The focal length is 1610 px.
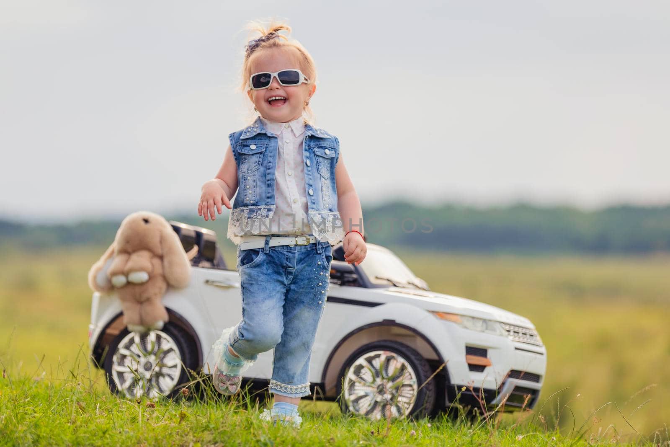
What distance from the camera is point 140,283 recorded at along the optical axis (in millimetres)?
13539

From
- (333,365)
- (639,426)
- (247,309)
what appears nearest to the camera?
(247,309)

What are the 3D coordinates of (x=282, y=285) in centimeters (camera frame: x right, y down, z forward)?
(-31, 36, 934)

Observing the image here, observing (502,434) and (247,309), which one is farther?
(502,434)

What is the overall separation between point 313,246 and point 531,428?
3.39 metres

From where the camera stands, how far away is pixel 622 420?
10.9 m

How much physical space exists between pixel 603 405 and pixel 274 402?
83.0 inches

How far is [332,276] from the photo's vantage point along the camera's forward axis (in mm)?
13414

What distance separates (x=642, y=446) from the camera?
1170 cm

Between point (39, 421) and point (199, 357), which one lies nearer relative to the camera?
point (39, 421)

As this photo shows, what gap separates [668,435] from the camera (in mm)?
11977

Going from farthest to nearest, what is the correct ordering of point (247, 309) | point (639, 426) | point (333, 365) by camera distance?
point (333, 365) > point (639, 426) > point (247, 309)

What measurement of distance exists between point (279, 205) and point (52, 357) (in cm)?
464

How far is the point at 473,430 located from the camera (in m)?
9.86

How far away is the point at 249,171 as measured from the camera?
938cm

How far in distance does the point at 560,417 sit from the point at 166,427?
3476 millimetres

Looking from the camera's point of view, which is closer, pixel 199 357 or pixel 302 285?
pixel 302 285

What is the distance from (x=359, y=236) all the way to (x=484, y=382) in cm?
387

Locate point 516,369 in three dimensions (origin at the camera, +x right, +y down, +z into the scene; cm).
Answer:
(147, 119, 1309)

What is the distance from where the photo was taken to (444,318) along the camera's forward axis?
13023 mm

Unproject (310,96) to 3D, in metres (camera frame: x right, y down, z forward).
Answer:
(-0.15, -0.77, 9.77)

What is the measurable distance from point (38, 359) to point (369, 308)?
269cm

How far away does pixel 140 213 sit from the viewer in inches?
547
